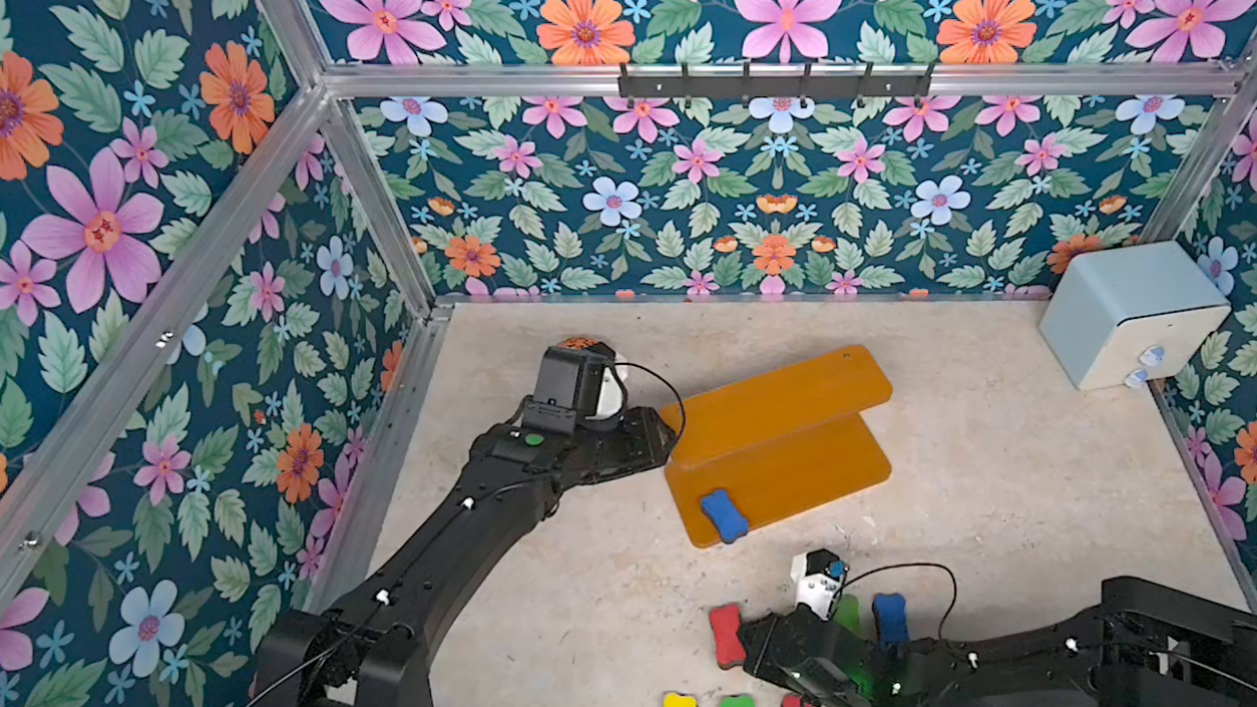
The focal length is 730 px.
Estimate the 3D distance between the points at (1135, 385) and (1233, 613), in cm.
68.4
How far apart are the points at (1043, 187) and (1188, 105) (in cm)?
20.4
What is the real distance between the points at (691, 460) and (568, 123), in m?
0.509
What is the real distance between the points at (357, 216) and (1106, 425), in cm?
114.3
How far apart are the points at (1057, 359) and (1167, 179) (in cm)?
30.6
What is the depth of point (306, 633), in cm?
43.4
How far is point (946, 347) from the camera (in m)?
1.172
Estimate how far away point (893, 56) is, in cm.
94.9
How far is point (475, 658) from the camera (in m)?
0.869
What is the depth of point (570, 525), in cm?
97.6
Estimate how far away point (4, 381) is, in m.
0.573
